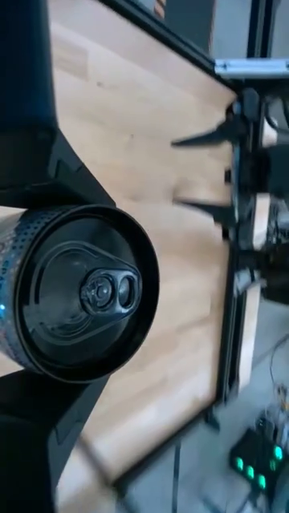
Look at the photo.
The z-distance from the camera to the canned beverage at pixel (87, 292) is 7.7 cm.
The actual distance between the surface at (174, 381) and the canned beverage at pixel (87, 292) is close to 51.8 cm.
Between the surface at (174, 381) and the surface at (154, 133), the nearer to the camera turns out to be the surface at (154, 133).
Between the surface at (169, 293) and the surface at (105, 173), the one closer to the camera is the surface at (105, 173).
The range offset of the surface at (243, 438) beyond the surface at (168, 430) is 250.2 cm.
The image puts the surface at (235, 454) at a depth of 290.2 cm.
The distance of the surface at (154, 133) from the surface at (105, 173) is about 11.3 cm.
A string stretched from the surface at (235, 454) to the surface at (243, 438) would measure 21.5 cm.
